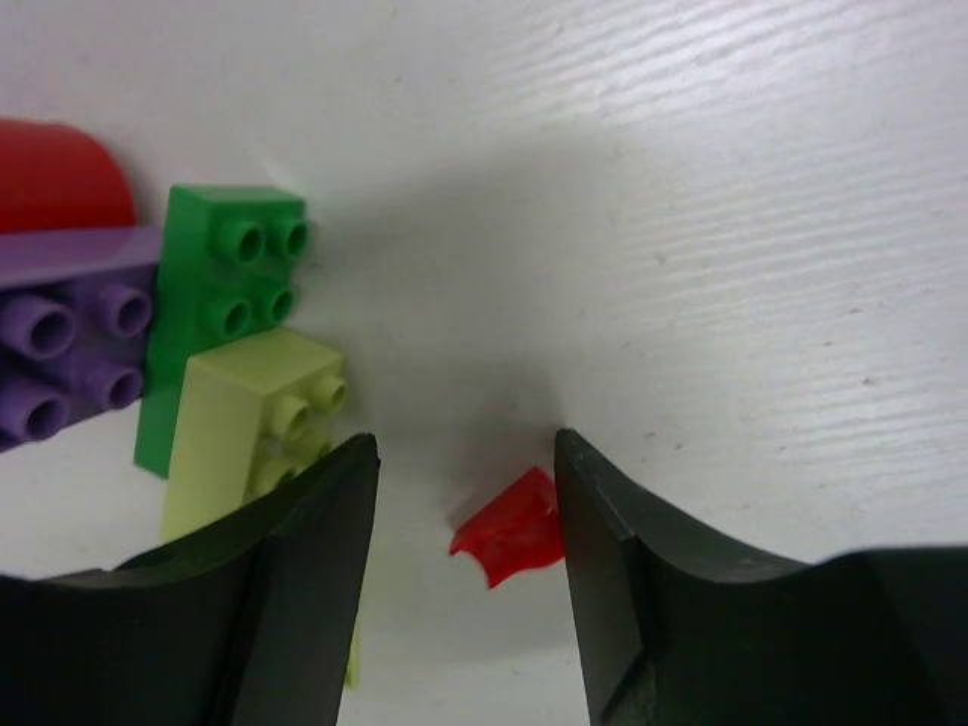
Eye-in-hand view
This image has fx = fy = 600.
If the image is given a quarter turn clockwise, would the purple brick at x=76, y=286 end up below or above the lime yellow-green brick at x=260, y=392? Above
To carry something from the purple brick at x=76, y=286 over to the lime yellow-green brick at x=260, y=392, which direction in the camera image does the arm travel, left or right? Right
